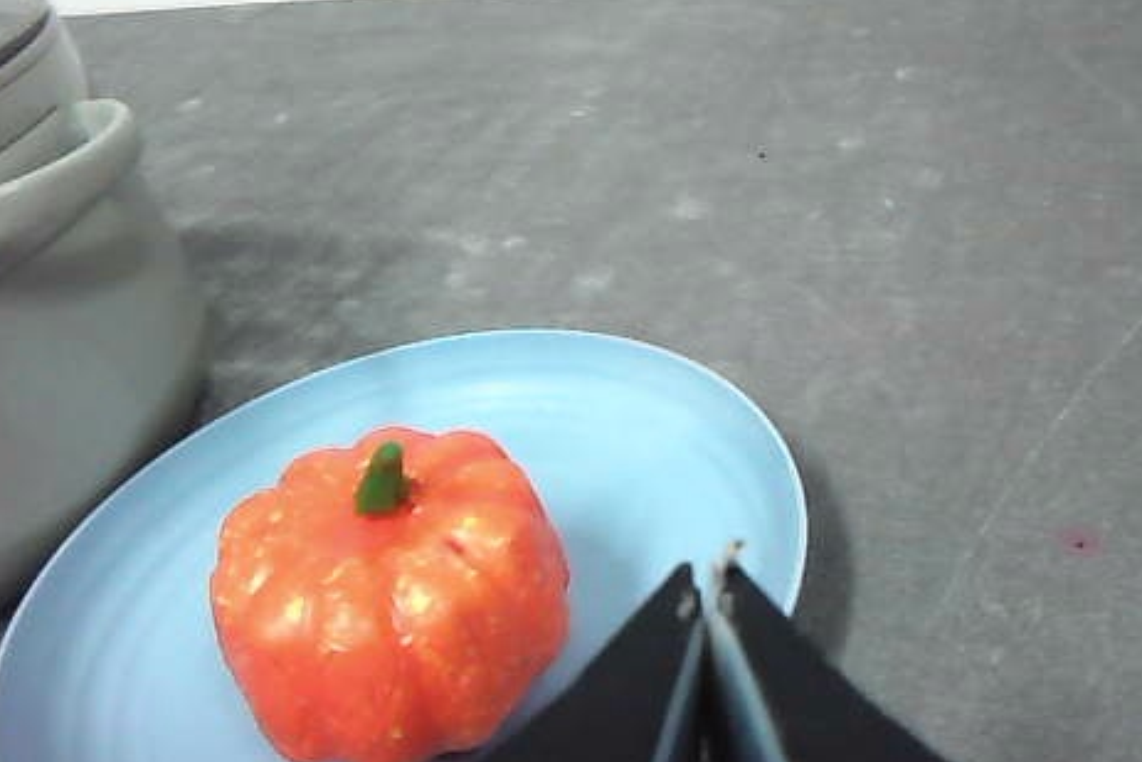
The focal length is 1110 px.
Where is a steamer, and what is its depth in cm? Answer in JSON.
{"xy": [11, 383], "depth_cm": 28.3}
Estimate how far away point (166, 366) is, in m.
0.338
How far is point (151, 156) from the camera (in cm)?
60.1
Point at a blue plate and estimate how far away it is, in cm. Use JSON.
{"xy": [617, 430], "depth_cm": 34.0}
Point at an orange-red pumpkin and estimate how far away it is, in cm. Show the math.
Position in the image: (388, 598)
Endpoints: (226, 655), (558, 544)
Size in the image = √((558 − 226)² + (655 − 544)²) = 350 px
Actual size ≈ 7.3 cm
Depth = focal length × actual size / size in the image = 1110 × 7.3 / 350 = 23.2 cm
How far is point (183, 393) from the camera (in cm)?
35.1
